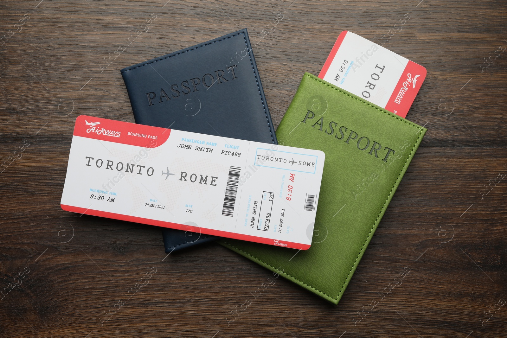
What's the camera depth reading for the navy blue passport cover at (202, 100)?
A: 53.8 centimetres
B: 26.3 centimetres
B: 26.3 centimetres
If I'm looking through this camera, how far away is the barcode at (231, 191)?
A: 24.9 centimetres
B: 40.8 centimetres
A: 24.9 centimetres
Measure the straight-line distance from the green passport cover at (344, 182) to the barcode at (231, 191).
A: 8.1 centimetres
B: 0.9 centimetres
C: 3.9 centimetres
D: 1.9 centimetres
A: 8.1 centimetres
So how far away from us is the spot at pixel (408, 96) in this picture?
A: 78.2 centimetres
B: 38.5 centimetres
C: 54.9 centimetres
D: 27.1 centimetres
D: 27.1 centimetres
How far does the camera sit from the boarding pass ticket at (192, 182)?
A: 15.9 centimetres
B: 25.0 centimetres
B: 25.0 centimetres
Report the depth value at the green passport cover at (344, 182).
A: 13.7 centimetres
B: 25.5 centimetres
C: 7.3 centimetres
B: 25.5 centimetres
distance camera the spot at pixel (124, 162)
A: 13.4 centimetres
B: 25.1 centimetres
B: 25.1 centimetres
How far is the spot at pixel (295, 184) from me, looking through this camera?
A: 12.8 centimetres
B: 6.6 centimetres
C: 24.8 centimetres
C: 24.8 centimetres
